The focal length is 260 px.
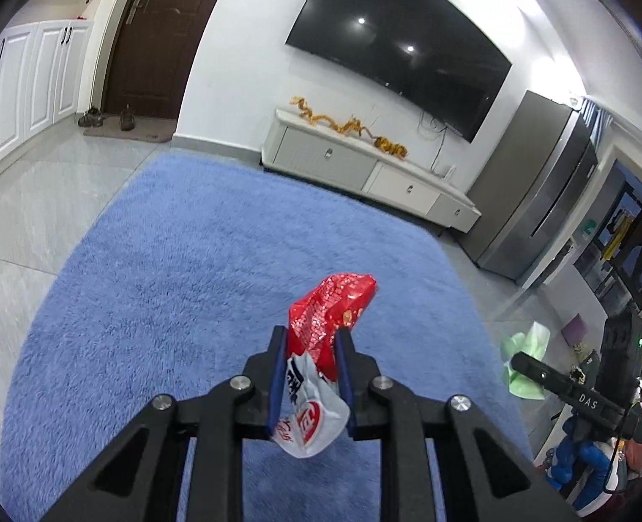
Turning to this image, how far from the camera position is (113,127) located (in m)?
1.317

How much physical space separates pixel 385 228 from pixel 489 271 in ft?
7.330

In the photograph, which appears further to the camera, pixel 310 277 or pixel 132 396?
pixel 310 277

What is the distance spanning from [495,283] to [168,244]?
2514mm

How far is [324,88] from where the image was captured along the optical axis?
134.7 centimetres

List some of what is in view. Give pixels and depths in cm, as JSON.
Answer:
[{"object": "wall-mounted television", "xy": [400, 52], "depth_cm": 117.1}]

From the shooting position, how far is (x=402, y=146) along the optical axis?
5.296ft

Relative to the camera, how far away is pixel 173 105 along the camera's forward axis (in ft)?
5.321

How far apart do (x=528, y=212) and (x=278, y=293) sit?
7.483 ft

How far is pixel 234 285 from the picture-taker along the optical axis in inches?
9.56

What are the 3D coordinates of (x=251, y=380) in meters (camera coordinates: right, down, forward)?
(-0.022, 0.039, 0.076)

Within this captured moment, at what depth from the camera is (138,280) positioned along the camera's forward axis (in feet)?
0.644

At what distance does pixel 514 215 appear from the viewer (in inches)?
66.04

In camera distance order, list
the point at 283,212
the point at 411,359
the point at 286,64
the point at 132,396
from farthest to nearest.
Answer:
the point at 286,64 > the point at 283,212 > the point at 411,359 > the point at 132,396

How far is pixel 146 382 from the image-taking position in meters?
0.141

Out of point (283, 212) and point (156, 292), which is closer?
point (156, 292)

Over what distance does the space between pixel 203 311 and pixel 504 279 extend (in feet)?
9.451

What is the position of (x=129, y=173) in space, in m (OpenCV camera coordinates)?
(-1.011, -0.471, 1.042)
